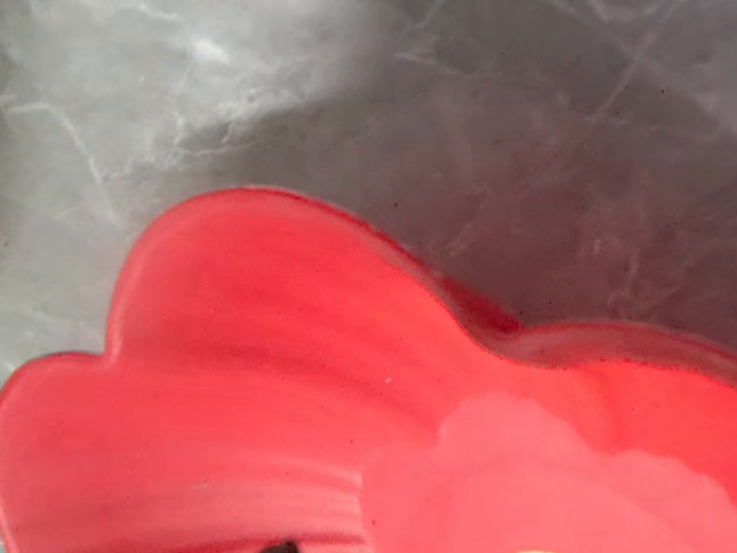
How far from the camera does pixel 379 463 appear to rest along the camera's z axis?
15.4cm

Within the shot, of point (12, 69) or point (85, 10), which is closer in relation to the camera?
point (85, 10)

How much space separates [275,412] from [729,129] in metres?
0.104

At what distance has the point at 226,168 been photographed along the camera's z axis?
20.3 centimetres

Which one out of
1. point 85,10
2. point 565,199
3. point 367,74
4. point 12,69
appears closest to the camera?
point 565,199

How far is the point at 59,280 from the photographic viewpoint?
267 millimetres

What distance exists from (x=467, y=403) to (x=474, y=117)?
54 mm

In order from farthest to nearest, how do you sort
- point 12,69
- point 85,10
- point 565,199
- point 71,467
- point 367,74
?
point 12,69 > point 85,10 > point 71,467 > point 367,74 > point 565,199

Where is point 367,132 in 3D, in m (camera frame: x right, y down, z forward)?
(0.001, -0.030, 0.168)

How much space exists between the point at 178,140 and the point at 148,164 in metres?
0.015

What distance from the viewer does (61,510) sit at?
0.197 metres

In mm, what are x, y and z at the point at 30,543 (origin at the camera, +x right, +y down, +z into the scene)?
(-66, 52, 202)

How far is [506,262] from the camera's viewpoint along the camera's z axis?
0.156 m

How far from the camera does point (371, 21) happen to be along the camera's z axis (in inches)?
6.18

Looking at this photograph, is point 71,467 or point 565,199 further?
point 71,467

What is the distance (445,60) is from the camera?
0.485 feet

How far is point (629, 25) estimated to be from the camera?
0.119 metres

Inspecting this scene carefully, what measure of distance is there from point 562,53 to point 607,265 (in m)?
0.041

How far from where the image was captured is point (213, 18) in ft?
0.612

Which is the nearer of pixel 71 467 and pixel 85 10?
pixel 71 467

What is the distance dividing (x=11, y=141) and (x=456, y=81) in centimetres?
15.6

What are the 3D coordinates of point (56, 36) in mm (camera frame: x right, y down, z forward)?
(-76, -61, 226)

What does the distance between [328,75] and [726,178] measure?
0.303 feet
